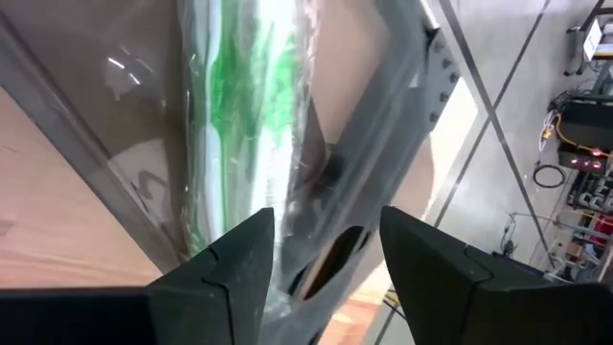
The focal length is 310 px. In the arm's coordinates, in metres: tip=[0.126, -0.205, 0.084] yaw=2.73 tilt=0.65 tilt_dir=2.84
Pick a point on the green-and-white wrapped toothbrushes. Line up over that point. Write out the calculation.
Green-and-white wrapped toothbrushes: pixel (235, 105)
Going straight down, the gripper lands at: (264, 185)
Error right in the picture ≈ -0.011 m
Error up in the picture ≈ 0.037 m
Picture right, in the arm's axes = (cos(yaw), sin(yaw)) = (cos(2.73), sin(2.73)) = (-0.916, 0.400)
Picture up, in the arm's axes = (-sin(yaw), cos(yaw)) = (-0.400, -0.916)
Move = error right × picture right + error up × picture up = -0.011 × (-0.916, 0.400) + 0.037 × (-0.400, -0.916) = (-0.005, -0.038) m
Goal = tip + move = (0.126, -0.205) + (-0.005, -0.038) = (0.121, -0.243) m
Distance to move = √((-0.005)² + (-0.038)²) = 0.038 m
Lined up before moving (within 0.02 m)? 0.038 ≥ 0.02, so no
